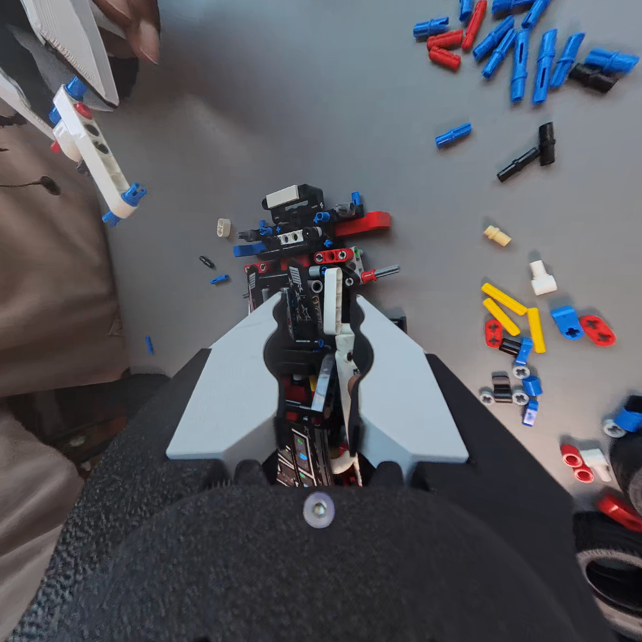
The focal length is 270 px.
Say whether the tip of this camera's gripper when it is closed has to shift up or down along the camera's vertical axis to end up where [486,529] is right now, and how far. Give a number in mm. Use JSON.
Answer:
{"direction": "down", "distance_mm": 51}

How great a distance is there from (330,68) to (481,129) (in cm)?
9.6

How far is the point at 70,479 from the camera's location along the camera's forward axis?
289 millimetres

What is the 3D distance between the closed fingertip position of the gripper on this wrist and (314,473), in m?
0.10

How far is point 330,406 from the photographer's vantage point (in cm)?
14.8

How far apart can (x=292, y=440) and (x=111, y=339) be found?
388 mm

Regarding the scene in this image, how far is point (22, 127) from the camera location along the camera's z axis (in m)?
0.29

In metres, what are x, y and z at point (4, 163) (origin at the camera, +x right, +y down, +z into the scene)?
(-0.331, -0.164, 0.282)

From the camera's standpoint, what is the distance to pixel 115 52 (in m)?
0.17

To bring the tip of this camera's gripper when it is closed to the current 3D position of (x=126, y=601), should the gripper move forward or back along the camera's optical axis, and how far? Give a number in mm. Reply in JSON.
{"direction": "back", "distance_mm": 113}

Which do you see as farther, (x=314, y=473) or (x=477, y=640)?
(x=314, y=473)

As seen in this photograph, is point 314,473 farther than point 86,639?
Yes

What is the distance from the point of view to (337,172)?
173 millimetres

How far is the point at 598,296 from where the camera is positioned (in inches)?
4.83

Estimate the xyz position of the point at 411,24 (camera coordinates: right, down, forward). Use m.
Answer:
(0.045, -0.147, 0.134)

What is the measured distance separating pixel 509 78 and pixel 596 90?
3.3 centimetres

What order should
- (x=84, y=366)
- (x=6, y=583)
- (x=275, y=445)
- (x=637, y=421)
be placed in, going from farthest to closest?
(x=84, y=366), (x=6, y=583), (x=637, y=421), (x=275, y=445)

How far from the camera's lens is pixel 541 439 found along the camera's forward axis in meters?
0.15

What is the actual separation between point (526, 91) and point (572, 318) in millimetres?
103

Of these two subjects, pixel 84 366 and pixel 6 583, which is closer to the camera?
pixel 6 583

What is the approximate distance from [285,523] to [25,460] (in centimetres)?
37.7

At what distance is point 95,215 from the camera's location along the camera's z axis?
346 mm

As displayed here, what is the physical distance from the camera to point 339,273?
0.15 meters

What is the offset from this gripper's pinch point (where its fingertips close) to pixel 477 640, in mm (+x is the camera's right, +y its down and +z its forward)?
(21, 58, -116)

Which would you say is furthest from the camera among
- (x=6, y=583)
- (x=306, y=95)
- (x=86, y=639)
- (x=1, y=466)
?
(x=1, y=466)

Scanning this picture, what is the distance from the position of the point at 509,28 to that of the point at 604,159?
6.8 cm

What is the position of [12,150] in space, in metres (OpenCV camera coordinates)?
(-0.327, -0.181, 0.286)
